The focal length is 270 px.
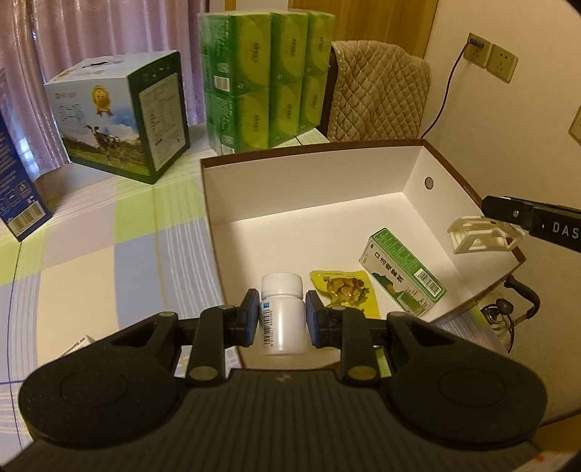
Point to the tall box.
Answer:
(18, 188)

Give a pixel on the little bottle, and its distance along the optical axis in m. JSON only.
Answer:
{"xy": [282, 314], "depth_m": 0.131}

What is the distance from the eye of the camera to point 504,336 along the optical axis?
0.436 metres

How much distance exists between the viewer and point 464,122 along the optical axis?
65.0 centimetres

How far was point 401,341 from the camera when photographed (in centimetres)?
7.3

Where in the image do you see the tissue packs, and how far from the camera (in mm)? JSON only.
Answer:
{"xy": [265, 72], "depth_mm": 387}

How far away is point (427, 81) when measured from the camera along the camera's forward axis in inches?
26.99

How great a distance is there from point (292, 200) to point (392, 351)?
0.327 meters

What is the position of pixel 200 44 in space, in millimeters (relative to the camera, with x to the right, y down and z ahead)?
(-136, -301, 341)

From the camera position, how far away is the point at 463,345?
6.2cm

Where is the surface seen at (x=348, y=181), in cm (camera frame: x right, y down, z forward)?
(9.6, -7.7, 39.9)

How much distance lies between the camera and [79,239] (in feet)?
1.119

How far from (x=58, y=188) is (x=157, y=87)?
30.9cm

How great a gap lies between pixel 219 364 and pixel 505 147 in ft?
2.802

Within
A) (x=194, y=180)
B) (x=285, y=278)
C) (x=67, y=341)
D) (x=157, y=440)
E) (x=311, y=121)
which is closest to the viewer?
(x=157, y=440)

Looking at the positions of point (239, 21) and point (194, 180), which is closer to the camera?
point (239, 21)

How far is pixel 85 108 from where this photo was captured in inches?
12.95

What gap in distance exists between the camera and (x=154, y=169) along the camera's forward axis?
418mm

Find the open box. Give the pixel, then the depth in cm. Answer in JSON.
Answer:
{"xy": [312, 203], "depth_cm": 41.5}

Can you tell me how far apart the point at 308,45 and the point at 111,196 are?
1.457 ft

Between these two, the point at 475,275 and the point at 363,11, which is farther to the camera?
the point at 363,11

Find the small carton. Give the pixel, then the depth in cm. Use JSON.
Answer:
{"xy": [401, 271], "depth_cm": 29.4}

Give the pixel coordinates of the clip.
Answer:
(485,234)
